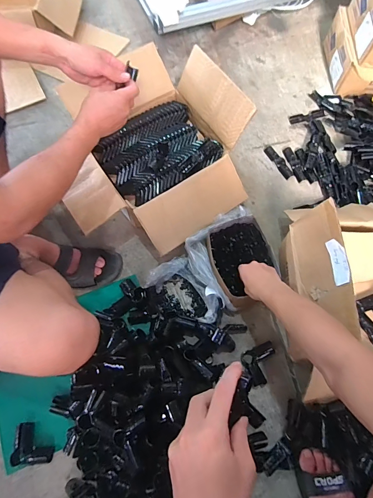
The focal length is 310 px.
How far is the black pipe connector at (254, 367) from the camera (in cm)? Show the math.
Opposite edges: (260, 344), (260, 386)
Real size ≈ 10.2 cm
Apparent size = 386 - 344 = 42 px
Distance = focal length * real size / apparent size = 310 * 10.2 / 42 = 75.3 cm
